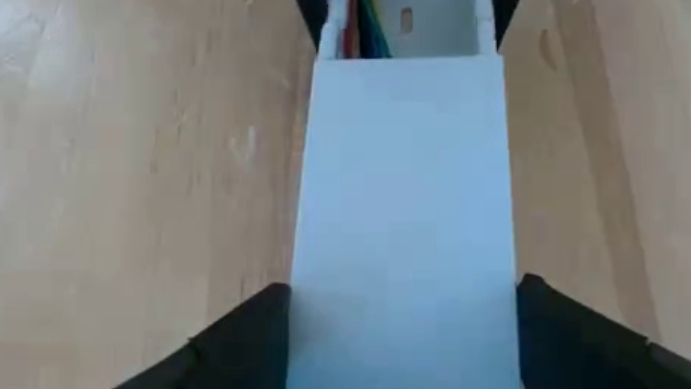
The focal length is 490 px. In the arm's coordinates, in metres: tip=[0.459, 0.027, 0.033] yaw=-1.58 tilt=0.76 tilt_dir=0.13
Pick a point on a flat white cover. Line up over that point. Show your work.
Flat white cover: pixel (401, 258)
Going straight down, the gripper lands at: (409, 312)
Offset right in the image ≈ -0.001 m
Offset up in the image ≈ 0.008 m
Image right, in the arm's axes = (cos(yaw), sin(yaw)) = (cos(-1.58), sin(-1.58)) = (-0.009, -1.000)
Image up, in the arm's axes = (-sin(yaw), cos(yaw)) = (1.000, -0.009)
Move = offset right × image right + offset up × image up = -0.001 × (-0.009, -1.000) + 0.008 × (1.000, -0.009) = (0.008, 0.001) m
Goal = tip + move = (0.459, 0.027) + (0.008, 0.001) = (0.467, 0.028) m
Length of the move = √(0.008² + 0.001²) = 0.008 m
Already lined up (within 0.02 m)? 0.008 < 0.02, so yes
